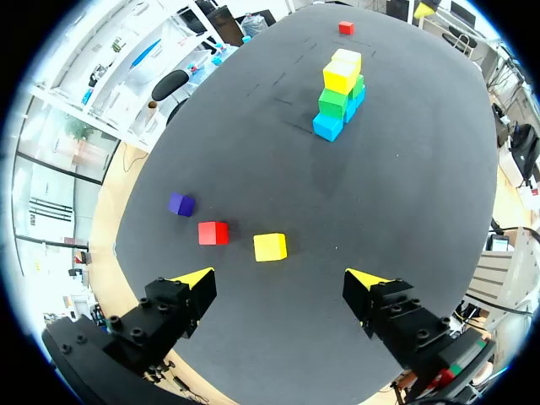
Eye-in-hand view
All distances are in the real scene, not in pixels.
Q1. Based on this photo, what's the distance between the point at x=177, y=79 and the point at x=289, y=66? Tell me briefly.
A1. Roughly 942 millimetres in a straight line.

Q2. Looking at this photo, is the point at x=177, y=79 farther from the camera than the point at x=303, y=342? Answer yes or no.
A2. yes

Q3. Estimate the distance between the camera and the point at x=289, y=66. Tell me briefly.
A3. Depth: 275 millimetres.

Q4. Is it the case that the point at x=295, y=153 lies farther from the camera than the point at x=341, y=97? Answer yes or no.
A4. yes

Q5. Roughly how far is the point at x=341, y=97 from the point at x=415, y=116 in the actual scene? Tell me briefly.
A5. About 149 millimetres, straight-line.

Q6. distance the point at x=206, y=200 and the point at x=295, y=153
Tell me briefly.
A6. Somewhere around 154 millimetres.

